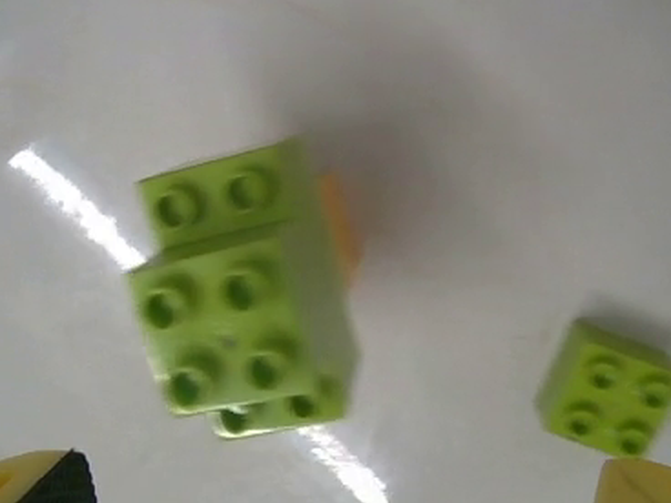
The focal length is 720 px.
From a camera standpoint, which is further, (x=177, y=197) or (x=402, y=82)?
(x=402, y=82)

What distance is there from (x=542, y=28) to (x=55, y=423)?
0.214 metres

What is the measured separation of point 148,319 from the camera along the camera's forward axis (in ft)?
0.454

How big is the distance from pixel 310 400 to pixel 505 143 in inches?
4.11

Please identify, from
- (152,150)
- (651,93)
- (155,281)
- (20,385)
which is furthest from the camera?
(20,385)

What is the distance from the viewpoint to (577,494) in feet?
0.799

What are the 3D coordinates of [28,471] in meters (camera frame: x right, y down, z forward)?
(-0.036, 0.026, 0.084)

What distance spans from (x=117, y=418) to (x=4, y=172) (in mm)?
94

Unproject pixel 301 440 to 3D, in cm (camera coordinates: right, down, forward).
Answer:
(-1.2, 6.5, 25.0)

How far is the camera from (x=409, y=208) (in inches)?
8.91

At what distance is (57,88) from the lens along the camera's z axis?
23.0cm

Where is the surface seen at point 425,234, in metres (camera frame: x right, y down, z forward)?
(0.029, -0.006, 0.228)

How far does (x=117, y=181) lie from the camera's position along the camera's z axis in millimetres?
235

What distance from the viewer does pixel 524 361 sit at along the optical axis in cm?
23.4

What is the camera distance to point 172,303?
0.139 metres

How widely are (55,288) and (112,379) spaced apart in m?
0.038

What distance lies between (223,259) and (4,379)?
162 millimetres

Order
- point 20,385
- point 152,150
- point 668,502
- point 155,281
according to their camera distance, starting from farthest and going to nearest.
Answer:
point 20,385 → point 152,150 → point 155,281 → point 668,502

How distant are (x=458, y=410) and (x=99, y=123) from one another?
15.2cm

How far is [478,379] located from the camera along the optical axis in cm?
23.8

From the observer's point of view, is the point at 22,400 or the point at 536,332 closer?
the point at 536,332

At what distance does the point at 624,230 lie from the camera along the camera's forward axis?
0.723 feet

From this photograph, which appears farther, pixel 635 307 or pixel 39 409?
pixel 39 409
